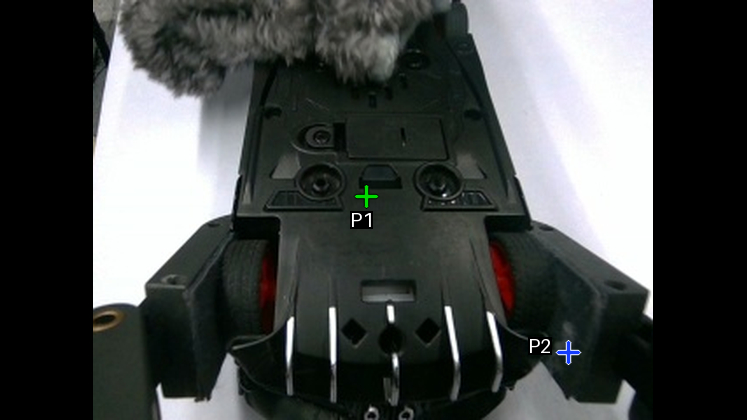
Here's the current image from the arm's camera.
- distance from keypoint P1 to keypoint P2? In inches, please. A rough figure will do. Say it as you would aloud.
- Two inches.
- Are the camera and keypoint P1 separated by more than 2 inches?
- Yes.
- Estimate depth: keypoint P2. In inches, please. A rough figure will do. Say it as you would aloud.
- Three inches.
